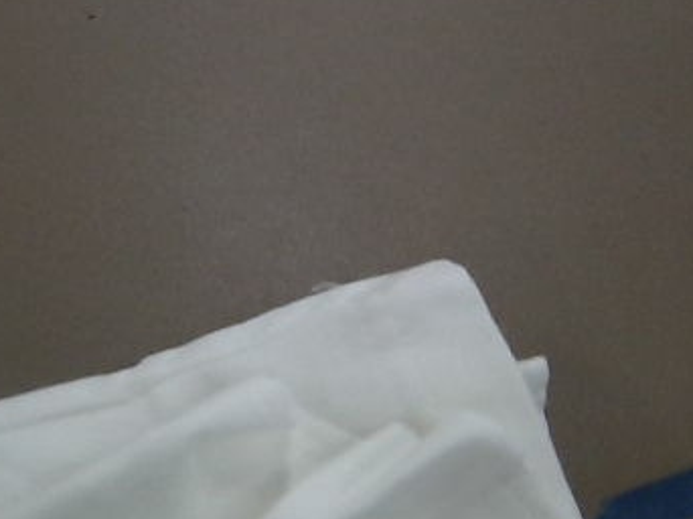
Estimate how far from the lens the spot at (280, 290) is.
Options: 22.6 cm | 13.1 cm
22.6 cm
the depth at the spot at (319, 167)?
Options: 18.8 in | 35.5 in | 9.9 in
9.9 in
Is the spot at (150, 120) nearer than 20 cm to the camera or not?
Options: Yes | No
No
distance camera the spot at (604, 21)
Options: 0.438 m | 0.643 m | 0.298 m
0.298 m
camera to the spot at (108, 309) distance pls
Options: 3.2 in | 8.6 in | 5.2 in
8.6 in
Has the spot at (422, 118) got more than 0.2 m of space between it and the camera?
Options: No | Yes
Yes
